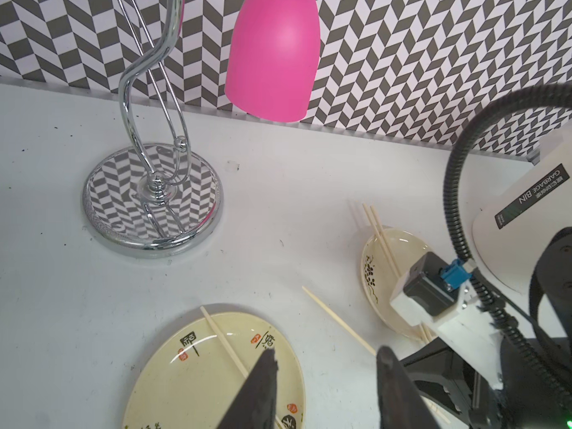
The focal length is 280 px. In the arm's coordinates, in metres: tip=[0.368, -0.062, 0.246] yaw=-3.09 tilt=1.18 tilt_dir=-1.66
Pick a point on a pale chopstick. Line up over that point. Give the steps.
Pale chopstick: pixel (215, 327)
Spot straight below the gripper: (231, 412)
Offset right in the picture ≈ -0.030 m
Offset up in the picture ≈ 0.065 m
Picture right, in the arm's axes = (cos(yaw), sin(yaw)) = (cos(-3.09), sin(-3.09)) = (-0.999, -0.052)
Picture up, in the arm's axes = (-sin(yaw), cos(yaw)) = (0.052, -0.999)
Move = offset right · picture right + offset up · picture up = -0.030 · (-0.999, -0.052) + 0.065 · (0.052, -0.999) = (0.033, -0.063) m
Target = tip + move = (0.368, -0.062) + (0.033, -0.063) = (0.401, -0.125) m
Distance to move = √(0.033² + (-0.063)²) = 0.071 m
Lined up before the move (within 0.02 m)? 0.071 ≥ 0.02, so no
